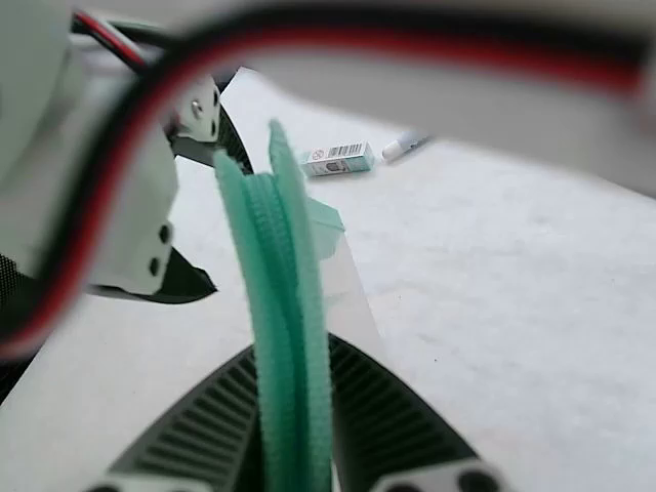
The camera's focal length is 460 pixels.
the spot at pixel (152, 314) range from camera:
0.360 meters
the spot at pixel (488, 422) distance from lens:
0.223 meters
line length the spot at pixel (152, 314) to the spot at pixel (640, 460):
0.318 meters
